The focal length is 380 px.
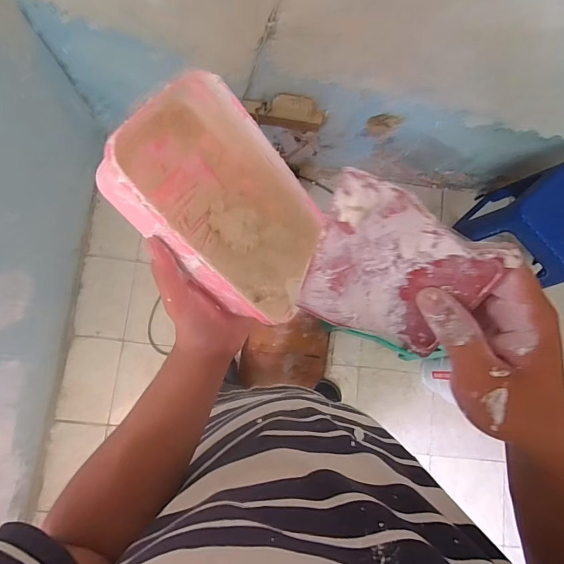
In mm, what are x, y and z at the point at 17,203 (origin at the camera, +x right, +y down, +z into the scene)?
(-695, -208, 996)

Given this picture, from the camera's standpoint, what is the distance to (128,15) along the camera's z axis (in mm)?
940

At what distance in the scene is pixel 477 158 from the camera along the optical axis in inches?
53.01

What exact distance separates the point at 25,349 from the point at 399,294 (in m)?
1.207

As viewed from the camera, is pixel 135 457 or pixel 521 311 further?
pixel 135 457

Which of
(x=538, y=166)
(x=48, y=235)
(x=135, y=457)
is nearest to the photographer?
(x=135, y=457)

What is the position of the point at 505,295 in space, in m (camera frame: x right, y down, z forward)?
(0.127, 0.007, 0.215)

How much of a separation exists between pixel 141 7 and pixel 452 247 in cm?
104.9

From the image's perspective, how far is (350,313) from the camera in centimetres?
27.8

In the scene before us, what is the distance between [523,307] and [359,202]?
0.108m

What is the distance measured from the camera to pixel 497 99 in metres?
1.023

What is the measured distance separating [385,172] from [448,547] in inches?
57.89

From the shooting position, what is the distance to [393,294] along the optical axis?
25.1cm

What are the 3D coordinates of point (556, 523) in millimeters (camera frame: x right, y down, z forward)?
(203, 179, 280)

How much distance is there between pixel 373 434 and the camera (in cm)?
39.2

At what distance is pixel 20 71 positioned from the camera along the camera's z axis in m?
0.937

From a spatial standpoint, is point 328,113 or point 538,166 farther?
point 538,166

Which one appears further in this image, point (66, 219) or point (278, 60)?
point (66, 219)

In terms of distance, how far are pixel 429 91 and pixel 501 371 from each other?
3.493 ft

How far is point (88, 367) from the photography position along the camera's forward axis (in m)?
1.393

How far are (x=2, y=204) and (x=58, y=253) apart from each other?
10.05 inches

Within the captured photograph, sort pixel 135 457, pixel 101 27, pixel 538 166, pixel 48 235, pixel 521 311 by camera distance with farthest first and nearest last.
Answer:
pixel 538 166
pixel 48 235
pixel 101 27
pixel 135 457
pixel 521 311

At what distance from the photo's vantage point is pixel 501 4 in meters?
0.797
